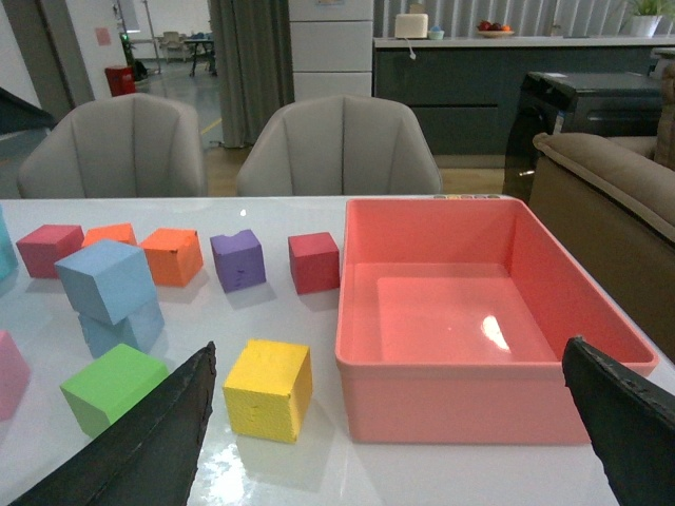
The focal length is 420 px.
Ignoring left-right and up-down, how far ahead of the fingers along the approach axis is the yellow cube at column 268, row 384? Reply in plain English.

In the pointing direction, the distance still to close between the jaws and the yellow cube at column 268, row 384 is 175 mm.

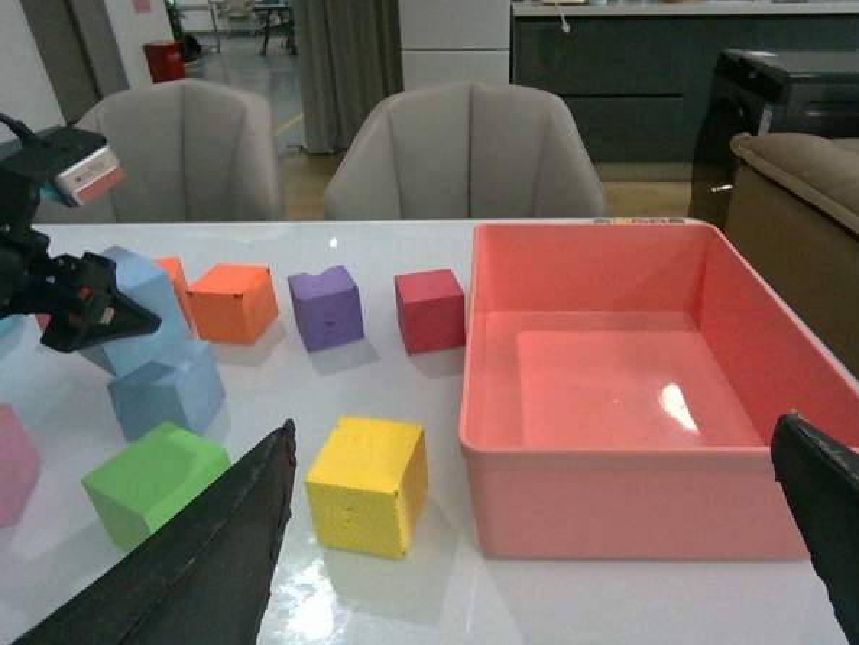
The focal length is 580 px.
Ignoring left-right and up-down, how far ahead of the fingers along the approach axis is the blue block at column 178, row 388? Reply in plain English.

In the pointing direction, the distance still to close between the jaws and the blue block at column 178, row 388 is 273 mm.

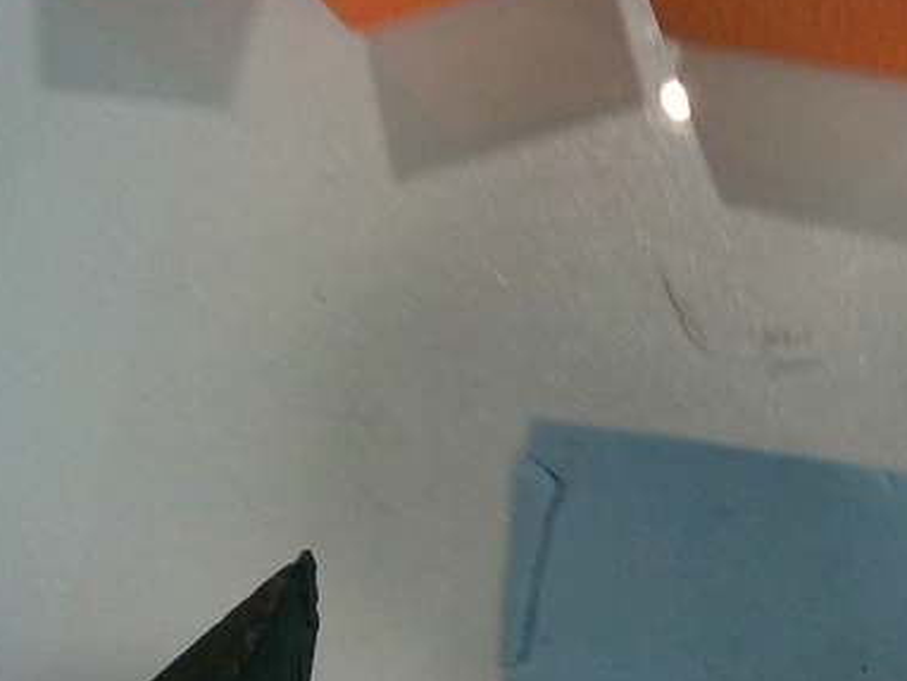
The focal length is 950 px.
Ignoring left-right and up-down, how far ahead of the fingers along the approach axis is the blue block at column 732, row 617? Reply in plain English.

In the pointing direction, the distance still to close between the jaws and the blue block at column 732, row 617 is 9 mm.

